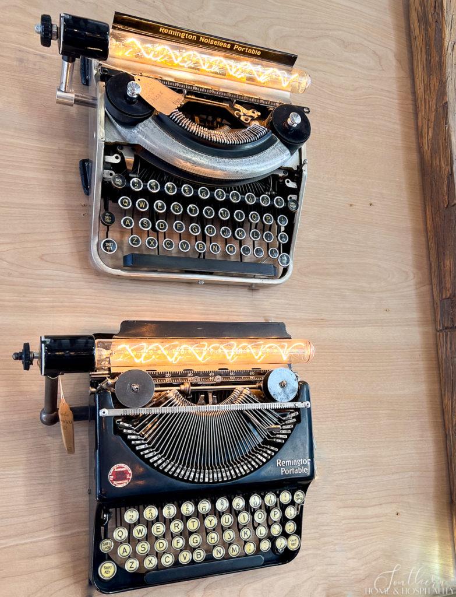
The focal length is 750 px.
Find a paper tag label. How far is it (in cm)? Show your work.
Position in the image: (158, 95)
Opposite edges: (134, 77), (176, 107)
Span in pixels = √((176 - 134)² + (107 - 77)²) = 52 px
True span ≈ 5.9 cm
Depth = focal length · true span / span in pixels = 750 · 5.9 / 52 = 85.1 cm
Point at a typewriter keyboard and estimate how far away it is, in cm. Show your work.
Position in the image: (199, 531)
Opposite edges: (95, 548), (301, 516)
Span in pixels = √((301 - 95)² + (548 - 516)²) = 208 px
True span ≈ 22.8 cm
Depth = focal length · true span / span in pixels = 750 · 22.8 / 208 = 82.2 cm
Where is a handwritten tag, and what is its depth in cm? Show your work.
Position in the image: (66, 422)
Opposite edges: (59, 378), (71, 453)
Span in pixels = √((71 - 59)² + (453 - 378)²) = 76 px
True span ≈ 8.2 cm
Depth = focal length · true span / span in pixels = 750 · 8.2 / 76 = 80.9 cm
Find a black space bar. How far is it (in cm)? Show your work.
Position in the image: (197, 265)
Opposite edges: (123, 259), (276, 270)
Span in pixels = √((276 - 123)² + (270 - 259)²) = 153 px
True span ≈ 18.4 cm
Depth = focal length · true span / span in pixels = 750 · 18.4 / 153 = 90.2 cm
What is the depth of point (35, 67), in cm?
93.3
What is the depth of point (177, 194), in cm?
87.9
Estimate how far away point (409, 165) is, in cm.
115.8
